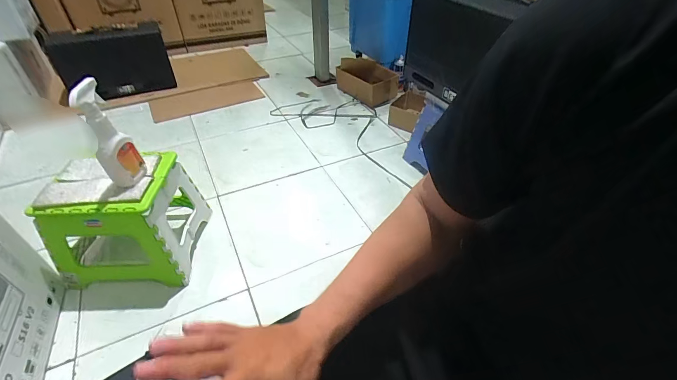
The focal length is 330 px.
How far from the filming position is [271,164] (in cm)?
125.2

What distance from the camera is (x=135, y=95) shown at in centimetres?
158.6

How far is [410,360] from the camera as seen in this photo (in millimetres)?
405

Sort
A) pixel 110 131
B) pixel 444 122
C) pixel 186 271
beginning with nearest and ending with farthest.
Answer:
pixel 444 122
pixel 110 131
pixel 186 271

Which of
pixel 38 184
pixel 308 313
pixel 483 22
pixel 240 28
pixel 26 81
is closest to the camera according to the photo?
pixel 308 313

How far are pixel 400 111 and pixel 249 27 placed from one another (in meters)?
1.284

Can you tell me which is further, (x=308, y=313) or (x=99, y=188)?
(x=99, y=188)

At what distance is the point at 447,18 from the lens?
99.3cm

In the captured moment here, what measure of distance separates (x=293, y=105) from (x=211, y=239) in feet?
2.888

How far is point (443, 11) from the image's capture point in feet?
3.220

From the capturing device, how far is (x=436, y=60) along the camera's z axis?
3.506 feet

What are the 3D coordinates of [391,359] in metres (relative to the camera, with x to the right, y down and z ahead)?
(0.066, 0.210, 0.410)

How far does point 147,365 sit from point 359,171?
1050mm

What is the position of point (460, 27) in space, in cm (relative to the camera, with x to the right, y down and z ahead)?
(37.2, -49.7, 101.0)

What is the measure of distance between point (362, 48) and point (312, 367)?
1.955 meters

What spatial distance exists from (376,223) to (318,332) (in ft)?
2.577

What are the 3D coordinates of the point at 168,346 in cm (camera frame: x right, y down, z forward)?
(-16.6, 15.3, 32.1)

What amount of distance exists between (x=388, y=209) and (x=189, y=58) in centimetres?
167.8

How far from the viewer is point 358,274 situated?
1.258 feet

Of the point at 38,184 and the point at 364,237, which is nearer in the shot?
the point at 364,237

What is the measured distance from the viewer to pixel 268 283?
0.894 meters

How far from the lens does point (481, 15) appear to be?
3.306ft

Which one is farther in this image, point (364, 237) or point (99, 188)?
point (364, 237)
